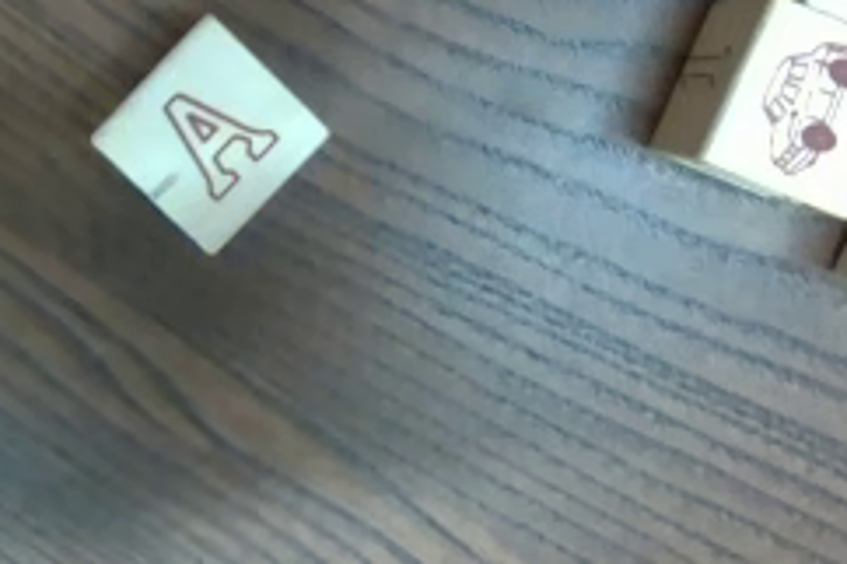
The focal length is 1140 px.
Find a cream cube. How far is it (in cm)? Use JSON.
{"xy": [792, 92], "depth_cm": 19.2}
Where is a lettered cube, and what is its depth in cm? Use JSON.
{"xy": [208, 138], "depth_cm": 19.3}
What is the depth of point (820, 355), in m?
0.23
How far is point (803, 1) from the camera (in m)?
0.19
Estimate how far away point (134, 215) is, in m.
0.23
